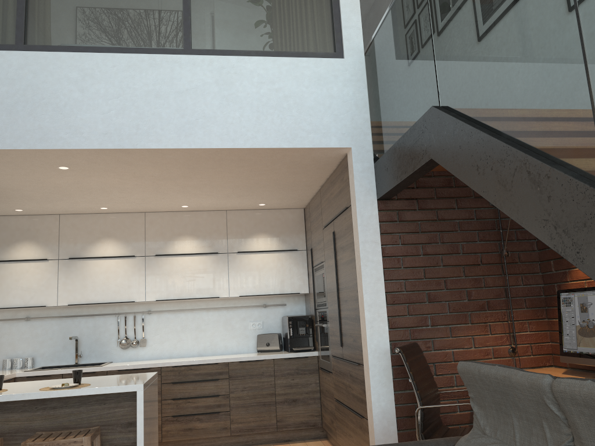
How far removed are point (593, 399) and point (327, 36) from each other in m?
3.23

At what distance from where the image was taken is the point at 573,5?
1.72m

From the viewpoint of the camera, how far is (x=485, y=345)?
363cm

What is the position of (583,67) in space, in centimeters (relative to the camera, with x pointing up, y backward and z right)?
(51, -168, 93)

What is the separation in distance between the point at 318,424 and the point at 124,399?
2320 mm

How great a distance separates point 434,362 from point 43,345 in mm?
4058

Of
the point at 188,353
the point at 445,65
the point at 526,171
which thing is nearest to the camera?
the point at 526,171

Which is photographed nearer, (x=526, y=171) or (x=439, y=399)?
(x=526, y=171)

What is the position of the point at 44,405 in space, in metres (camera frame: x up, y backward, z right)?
(-1.18, -3.33, -1.64)

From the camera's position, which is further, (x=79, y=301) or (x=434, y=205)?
(x=79, y=301)

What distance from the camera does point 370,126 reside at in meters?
3.81

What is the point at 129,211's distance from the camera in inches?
213

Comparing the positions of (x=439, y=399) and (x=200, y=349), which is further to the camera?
(x=200, y=349)

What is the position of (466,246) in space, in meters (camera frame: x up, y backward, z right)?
(-0.17, -3.75, 1.23)

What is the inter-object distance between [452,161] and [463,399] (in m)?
1.86

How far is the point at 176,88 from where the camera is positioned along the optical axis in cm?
364

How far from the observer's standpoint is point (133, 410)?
134 inches

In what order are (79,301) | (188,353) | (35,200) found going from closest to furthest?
(35,200), (79,301), (188,353)

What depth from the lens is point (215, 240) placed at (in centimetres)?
556

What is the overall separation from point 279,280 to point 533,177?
3915 mm

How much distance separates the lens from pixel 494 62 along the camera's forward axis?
2.21 m

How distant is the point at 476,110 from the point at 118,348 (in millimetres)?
4555

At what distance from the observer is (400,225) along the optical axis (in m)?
3.70
